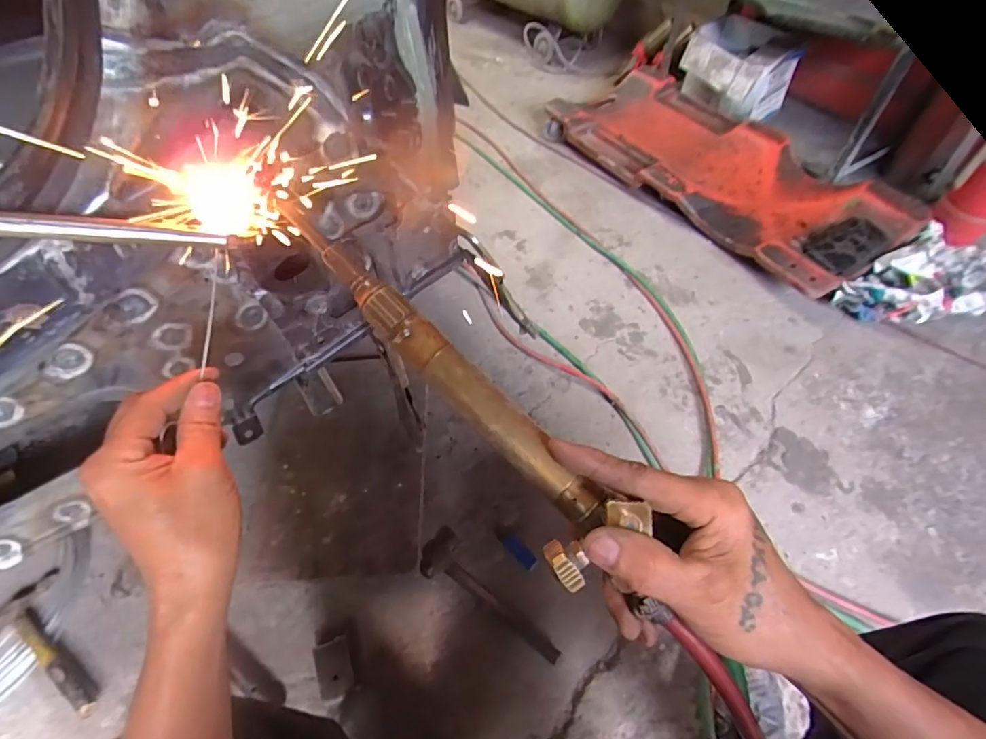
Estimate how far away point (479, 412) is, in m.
0.259
